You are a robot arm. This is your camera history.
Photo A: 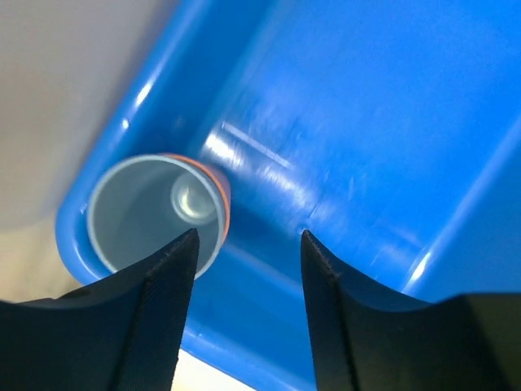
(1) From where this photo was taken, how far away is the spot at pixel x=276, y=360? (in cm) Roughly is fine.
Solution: 24 cm
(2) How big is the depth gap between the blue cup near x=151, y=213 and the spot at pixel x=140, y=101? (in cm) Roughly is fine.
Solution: 6 cm
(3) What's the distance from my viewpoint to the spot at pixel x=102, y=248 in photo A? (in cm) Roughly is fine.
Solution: 21 cm
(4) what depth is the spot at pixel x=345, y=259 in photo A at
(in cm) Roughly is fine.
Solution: 38 cm
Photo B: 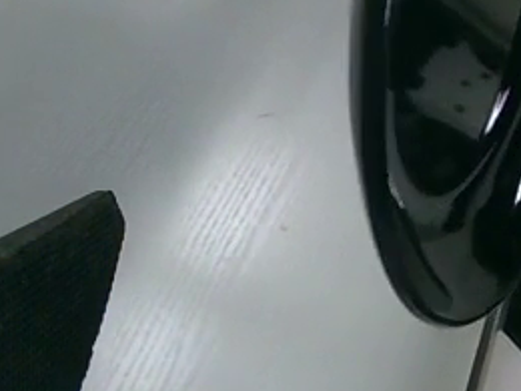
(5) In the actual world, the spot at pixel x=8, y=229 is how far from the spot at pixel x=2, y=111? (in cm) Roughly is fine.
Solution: 6 cm
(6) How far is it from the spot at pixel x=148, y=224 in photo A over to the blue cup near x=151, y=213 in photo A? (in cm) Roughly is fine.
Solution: 1 cm
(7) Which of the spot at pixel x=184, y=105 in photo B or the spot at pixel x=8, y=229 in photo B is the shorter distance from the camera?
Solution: the spot at pixel x=8, y=229 in photo B
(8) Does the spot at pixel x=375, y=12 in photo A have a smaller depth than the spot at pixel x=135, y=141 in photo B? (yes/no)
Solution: yes
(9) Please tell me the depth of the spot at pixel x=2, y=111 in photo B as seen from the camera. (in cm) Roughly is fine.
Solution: 39 cm
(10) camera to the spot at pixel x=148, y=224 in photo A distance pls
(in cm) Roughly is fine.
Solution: 27 cm
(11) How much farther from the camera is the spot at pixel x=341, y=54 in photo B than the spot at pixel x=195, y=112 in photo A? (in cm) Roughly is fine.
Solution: 25 cm
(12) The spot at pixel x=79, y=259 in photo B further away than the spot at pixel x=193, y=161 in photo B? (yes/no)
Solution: no
